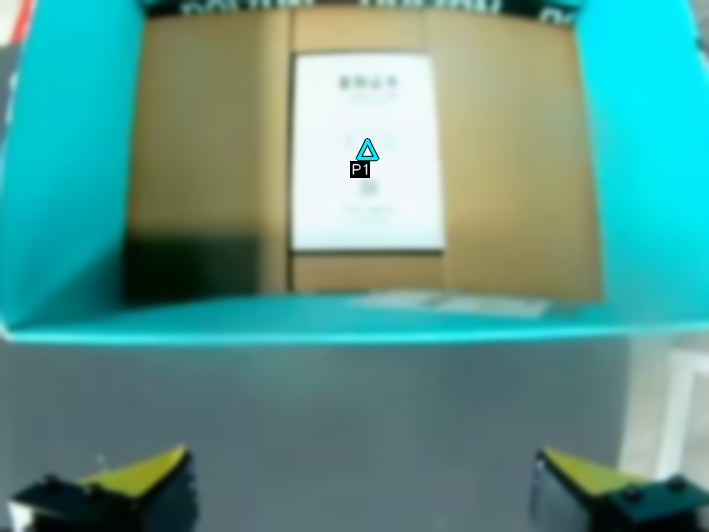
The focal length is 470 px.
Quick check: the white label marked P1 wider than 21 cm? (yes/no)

no

